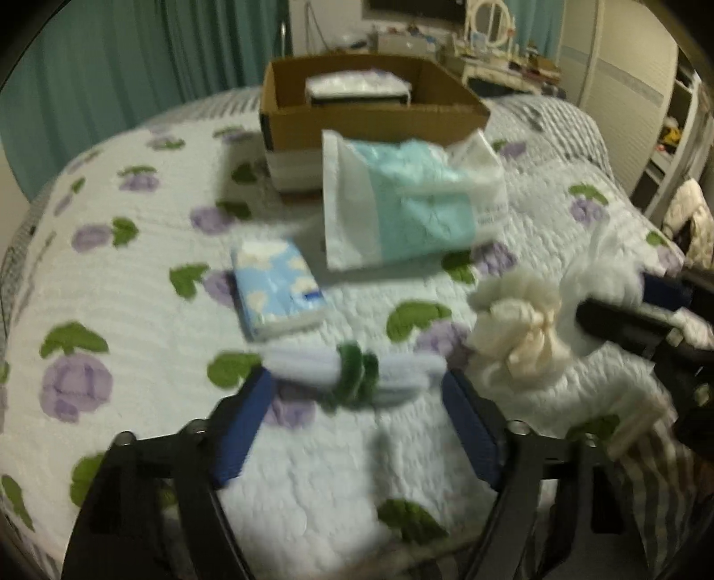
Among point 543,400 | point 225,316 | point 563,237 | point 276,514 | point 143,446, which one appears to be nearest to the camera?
point 143,446

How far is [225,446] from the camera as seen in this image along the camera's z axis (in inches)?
2.58

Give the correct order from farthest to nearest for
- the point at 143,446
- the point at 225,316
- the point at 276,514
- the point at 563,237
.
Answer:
the point at 563,237
the point at 225,316
the point at 276,514
the point at 143,446

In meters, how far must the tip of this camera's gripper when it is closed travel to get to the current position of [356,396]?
0.02

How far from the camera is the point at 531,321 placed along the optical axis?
0.14m

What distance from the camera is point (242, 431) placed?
7.9 centimetres

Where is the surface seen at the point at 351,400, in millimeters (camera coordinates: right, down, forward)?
(-1, 56, 145)

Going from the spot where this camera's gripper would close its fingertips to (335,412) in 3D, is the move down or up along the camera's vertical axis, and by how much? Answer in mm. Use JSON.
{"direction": "down", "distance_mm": 30}

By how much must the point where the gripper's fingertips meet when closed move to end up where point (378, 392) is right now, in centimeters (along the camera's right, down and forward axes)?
(1.3, 1.5, 1.0)

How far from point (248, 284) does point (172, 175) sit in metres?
0.20

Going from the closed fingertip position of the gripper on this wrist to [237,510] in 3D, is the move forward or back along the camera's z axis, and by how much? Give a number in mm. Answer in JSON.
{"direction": "back", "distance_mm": 51}

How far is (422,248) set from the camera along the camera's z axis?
7.55 inches

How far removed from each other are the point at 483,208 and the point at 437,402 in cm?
14.5

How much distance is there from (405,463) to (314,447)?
0.05m

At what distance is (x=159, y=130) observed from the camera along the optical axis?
30.0 cm

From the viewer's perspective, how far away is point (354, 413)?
6.00 inches

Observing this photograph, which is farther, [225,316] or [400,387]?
[225,316]

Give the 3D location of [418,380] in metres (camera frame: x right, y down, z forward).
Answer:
(0.035, 0.044, 0.142)

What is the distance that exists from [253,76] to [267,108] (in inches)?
81.50

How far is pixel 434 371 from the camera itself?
5.77 inches

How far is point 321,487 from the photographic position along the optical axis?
0.10 metres

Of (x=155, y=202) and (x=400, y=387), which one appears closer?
(x=400, y=387)

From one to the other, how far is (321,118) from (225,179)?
15.2 cm

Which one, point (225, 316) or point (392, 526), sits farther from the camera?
point (225, 316)

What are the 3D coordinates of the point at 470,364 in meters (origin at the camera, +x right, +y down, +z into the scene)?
(0.078, 0.043, 0.171)

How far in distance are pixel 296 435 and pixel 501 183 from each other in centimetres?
22.9

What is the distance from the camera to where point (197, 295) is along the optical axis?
0.567 feet
